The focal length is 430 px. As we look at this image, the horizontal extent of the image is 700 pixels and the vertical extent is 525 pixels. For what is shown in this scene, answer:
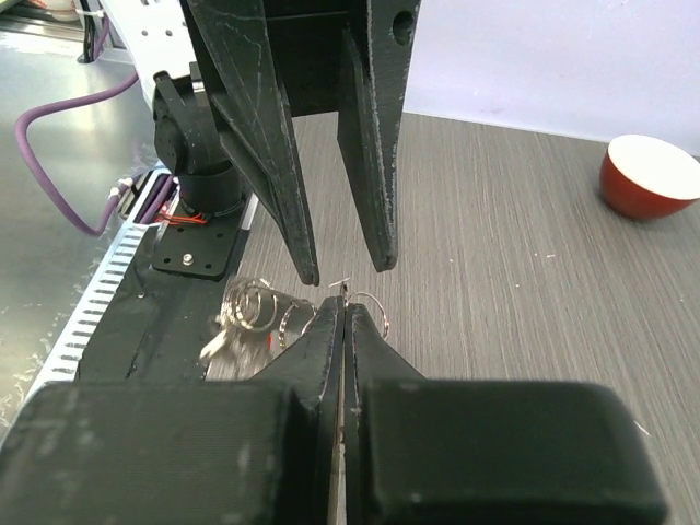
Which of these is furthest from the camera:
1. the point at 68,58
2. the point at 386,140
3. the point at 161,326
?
the point at 68,58

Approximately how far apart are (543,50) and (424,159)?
245mm

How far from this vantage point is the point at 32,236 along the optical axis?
417 millimetres

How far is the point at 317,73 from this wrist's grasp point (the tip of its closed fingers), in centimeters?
9.4

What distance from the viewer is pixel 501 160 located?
0.574m

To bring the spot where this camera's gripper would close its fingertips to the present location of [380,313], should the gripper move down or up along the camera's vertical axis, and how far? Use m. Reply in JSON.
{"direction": "down", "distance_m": 0.031}

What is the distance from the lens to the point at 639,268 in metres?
0.479

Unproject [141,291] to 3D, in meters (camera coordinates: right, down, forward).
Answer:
(-0.192, 0.027, 0.389)

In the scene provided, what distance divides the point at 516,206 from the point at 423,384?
0.531 metres

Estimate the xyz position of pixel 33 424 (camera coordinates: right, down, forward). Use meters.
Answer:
(-0.024, 0.012, 0.032)

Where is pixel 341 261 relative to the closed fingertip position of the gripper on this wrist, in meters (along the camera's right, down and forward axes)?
(-0.007, -0.018, 0.290)

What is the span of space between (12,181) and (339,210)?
355 millimetres

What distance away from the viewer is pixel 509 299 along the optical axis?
0.434 m

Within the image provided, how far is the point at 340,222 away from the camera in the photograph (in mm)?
473

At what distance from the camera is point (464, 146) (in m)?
0.585

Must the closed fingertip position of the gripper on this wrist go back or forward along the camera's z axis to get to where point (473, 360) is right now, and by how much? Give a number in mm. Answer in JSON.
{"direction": "forward", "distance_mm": 238}

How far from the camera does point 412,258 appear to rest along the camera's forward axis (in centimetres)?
45.3

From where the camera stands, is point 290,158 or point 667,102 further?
point 667,102

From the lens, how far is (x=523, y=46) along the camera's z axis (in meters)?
0.600

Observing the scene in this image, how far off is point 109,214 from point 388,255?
1.243ft

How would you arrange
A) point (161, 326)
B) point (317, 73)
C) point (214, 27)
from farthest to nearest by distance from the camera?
point (161, 326)
point (317, 73)
point (214, 27)

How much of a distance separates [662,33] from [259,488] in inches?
29.97

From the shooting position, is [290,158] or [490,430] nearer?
[490,430]

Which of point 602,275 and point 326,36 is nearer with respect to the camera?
point 326,36

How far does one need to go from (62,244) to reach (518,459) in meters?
0.484

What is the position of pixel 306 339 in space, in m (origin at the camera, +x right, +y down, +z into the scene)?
(-0.011, 0.019, 0.106)

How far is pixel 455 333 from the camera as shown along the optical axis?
1.320 feet
